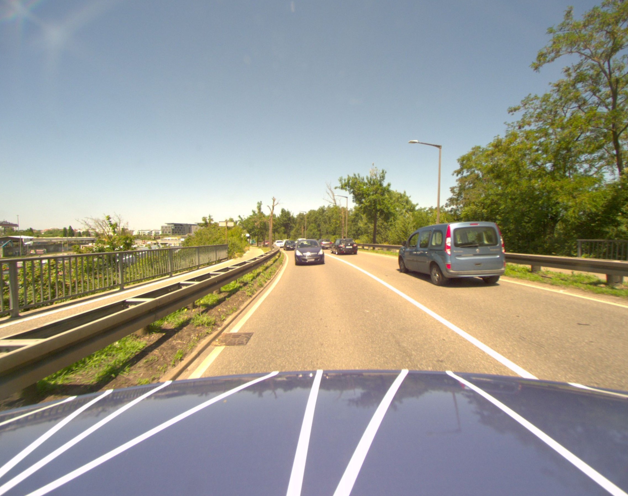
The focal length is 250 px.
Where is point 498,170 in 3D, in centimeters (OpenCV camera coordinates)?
(811, -340, 1086)

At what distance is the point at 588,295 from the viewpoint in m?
5.53

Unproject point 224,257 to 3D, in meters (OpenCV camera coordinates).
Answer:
(-5.40, 0.54, 15.41)

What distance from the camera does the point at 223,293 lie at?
6560 millimetres

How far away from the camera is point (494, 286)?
5.68m

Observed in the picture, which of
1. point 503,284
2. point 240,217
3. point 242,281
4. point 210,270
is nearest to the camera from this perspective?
point 503,284

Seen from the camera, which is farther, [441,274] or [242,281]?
[242,281]

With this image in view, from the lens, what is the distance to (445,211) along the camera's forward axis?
30544mm

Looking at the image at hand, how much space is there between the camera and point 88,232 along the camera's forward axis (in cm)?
1410

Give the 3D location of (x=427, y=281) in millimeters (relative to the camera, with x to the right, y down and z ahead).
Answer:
(3824, 1134, 8406)

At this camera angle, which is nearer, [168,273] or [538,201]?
[168,273]

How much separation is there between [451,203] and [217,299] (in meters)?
32.6

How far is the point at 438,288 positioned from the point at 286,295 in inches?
178

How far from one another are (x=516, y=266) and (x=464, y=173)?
3282 cm

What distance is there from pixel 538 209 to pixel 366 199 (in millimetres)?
14746

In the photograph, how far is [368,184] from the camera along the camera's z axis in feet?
82.8

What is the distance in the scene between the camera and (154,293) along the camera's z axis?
7052mm

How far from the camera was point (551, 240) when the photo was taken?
11.7 m

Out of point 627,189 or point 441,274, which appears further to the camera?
point 627,189

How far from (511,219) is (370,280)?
32.7 feet

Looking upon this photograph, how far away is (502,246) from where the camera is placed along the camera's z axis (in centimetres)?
630

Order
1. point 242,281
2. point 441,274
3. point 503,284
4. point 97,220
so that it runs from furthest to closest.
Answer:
point 97,220 > point 242,281 > point 441,274 > point 503,284

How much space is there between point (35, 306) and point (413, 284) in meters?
9.84
